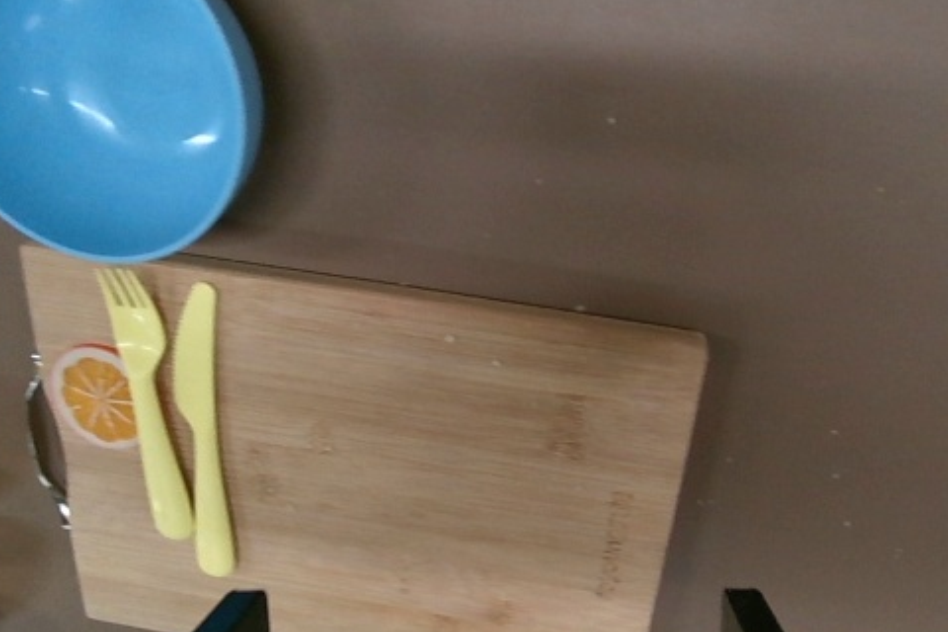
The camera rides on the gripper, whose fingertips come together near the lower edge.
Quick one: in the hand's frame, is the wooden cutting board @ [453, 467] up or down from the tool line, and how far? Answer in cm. down 3.1 cm
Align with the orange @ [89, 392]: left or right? left
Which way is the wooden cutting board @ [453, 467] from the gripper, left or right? left
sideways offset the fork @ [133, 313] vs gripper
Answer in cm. left 18.7 cm
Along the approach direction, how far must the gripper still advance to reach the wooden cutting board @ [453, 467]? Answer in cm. 21.4 cm
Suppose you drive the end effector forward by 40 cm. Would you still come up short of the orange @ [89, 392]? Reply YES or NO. NO
